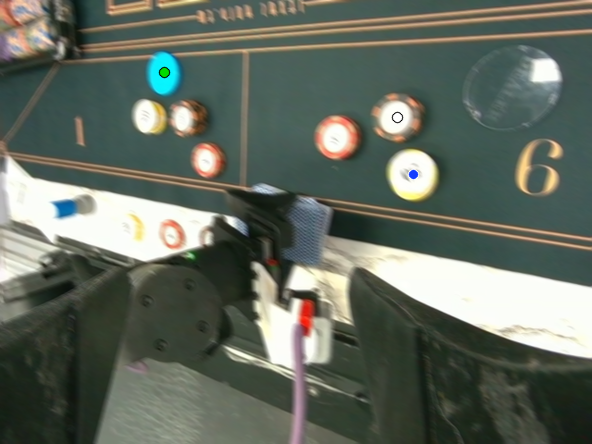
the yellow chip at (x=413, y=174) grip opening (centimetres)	4.2
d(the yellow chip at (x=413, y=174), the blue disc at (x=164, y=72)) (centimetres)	32.2
